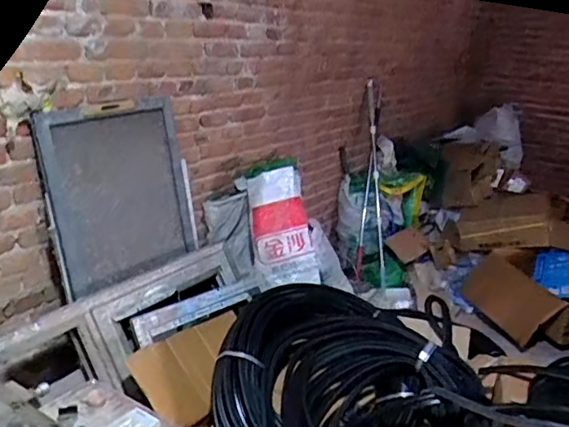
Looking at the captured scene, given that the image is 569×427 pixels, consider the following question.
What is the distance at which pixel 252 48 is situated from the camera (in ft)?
8.034

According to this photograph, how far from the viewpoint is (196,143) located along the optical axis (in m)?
2.307

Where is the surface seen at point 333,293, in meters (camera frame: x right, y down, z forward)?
(0.160, 0.261, 1.774)

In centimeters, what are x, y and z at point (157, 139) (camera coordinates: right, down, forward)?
(-46.5, -27.1, 200.1)

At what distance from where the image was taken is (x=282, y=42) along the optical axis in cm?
254.5

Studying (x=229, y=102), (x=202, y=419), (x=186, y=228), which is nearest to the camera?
(x=202, y=419)

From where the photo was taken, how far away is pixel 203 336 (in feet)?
5.977

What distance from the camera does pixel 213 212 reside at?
237.0 cm

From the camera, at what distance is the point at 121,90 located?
181.8 cm

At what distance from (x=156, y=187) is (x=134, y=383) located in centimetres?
70.9

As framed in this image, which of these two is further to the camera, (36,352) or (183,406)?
(36,352)

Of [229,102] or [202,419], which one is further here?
[229,102]

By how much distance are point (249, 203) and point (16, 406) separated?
160.8 cm

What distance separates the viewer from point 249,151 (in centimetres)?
253.8

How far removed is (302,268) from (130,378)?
874 millimetres

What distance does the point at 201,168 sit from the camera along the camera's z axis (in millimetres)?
2319

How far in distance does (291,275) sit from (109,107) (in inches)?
37.17

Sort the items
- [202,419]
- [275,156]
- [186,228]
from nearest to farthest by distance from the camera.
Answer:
[202,419] → [186,228] → [275,156]

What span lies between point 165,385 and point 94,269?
451mm

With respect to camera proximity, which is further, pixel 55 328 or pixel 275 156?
pixel 275 156

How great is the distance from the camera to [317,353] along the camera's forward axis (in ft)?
5.337

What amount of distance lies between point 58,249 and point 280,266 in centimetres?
88.4

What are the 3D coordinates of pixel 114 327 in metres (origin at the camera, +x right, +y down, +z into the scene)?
(-0.521, 0.351, 1.673)
